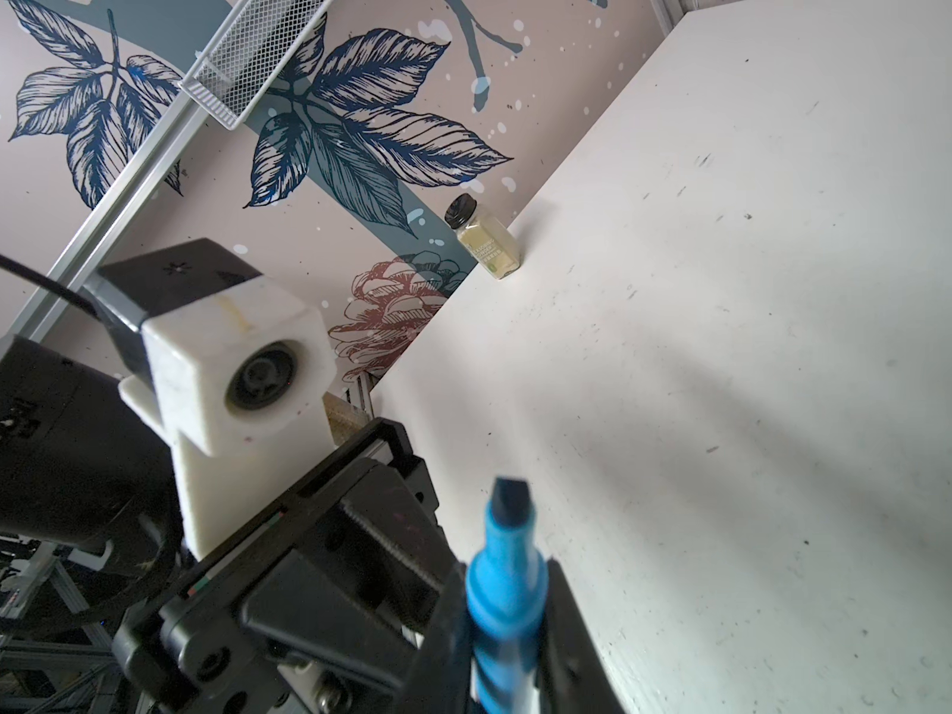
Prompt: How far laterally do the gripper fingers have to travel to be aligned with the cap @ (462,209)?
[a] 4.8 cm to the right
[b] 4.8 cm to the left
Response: [b] 4.8 cm to the left

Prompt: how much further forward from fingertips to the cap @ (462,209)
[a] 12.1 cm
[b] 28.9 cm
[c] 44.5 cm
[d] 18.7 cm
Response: [c] 44.5 cm

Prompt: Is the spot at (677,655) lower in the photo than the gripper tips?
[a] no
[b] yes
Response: [b] yes

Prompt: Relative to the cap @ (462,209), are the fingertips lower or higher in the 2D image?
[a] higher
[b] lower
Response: [b] lower

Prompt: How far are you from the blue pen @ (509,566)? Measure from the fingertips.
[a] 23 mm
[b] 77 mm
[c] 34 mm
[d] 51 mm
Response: [c] 34 mm

